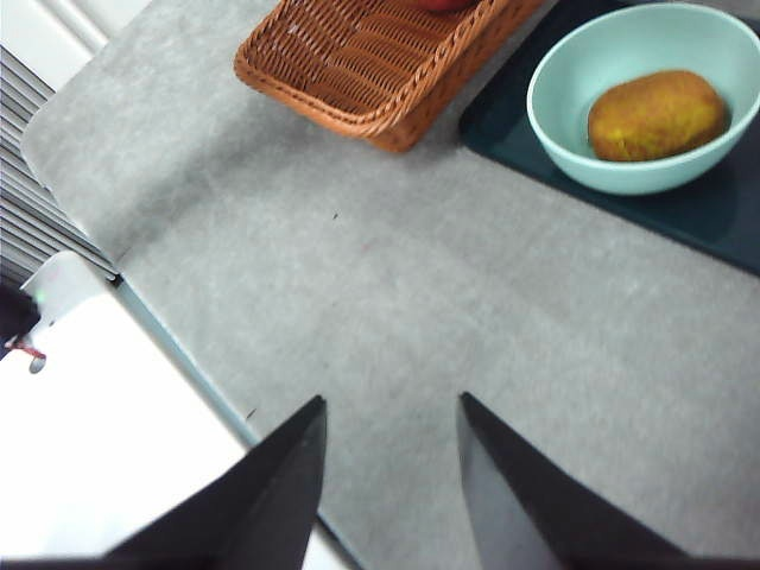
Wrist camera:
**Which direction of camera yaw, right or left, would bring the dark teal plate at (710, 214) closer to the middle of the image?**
Right

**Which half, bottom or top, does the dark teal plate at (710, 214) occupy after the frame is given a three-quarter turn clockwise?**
Top

